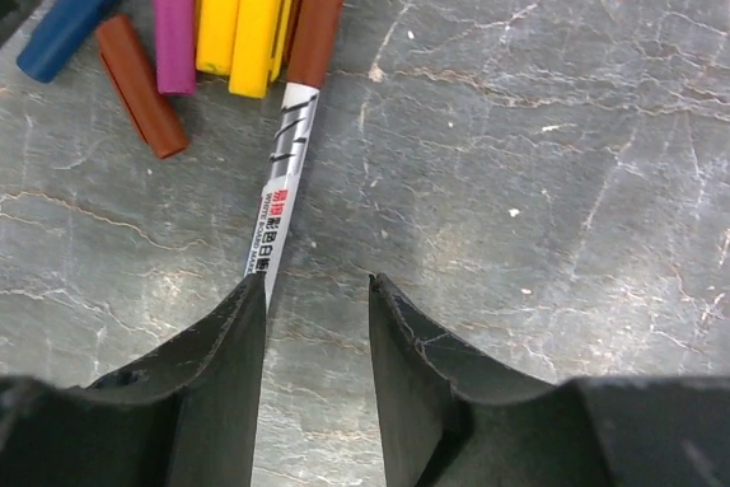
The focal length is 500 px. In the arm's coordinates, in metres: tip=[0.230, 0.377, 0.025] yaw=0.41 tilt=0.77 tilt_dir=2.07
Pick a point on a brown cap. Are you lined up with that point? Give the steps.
Brown cap: pixel (126, 61)
Where the gripper would land if lowered straight down: (320, 281)
Offset right in the image ≈ -0.056 m
Offset up in the image ≈ 0.067 m
Image right, in the arm's axes = (cos(yaw), sin(yaw)) = (cos(0.41), sin(0.41)) = (0.917, 0.399)
Image up, in the arm's axes = (-sin(yaw), cos(yaw)) = (-0.399, 0.917)
Move = offset right × image right + offset up × image up = -0.056 × (0.917, 0.399) + 0.067 × (-0.399, 0.917) = (-0.078, 0.039) m
New position = tip + move = (0.230, 0.377) + (-0.078, 0.039) = (0.152, 0.416) m
Length of the move = √((-0.078)² + 0.039²) = 0.087 m
Lined up (within 0.02 m)? 0.087 ≥ 0.02, so no
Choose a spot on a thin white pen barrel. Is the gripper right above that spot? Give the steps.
Thin white pen barrel: pixel (299, 108)
Where the gripper would land if lowered straight down: (320, 281)
Offset right in the image ≈ -0.005 m
Offset up in the image ≈ 0.053 m
Image right, in the arm's axes = (cos(yaw), sin(yaw)) = (cos(0.41), sin(0.41)) = (0.917, 0.399)
Image up, in the arm's axes = (-sin(yaw), cos(yaw)) = (-0.399, 0.917)
Move = offset right × image right + offset up × image up = -0.005 × (0.917, 0.399) + 0.053 × (-0.399, 0.917) = (-0.026, 0.047) m
New position = tip + move = (0.230, 0.377) + (-0.026, 0.047) = (0.204, 0.424) m
Length of the move = √((-0.026)² + 0.047²) = 0.054 m
Lined up (within 0.02 m)? 0.054 ≥ 0.02, so no
